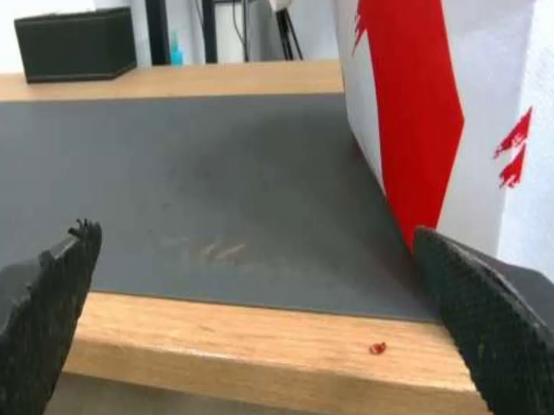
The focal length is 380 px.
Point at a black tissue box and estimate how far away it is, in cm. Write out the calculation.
Pixel: (81, 45)
Endpoints: (20, 53), (133, 41)
Span in the image = sqrt((133 - 20)**2 + (53 - 41)**2) = 114 px
Physical span ~ 22.8 cm
Distance = focal length * physical span / span in the image = 380 * 22.8 / 114 = 76.0 cm
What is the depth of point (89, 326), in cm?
23.4
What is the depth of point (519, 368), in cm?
8.1
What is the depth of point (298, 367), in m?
0.202
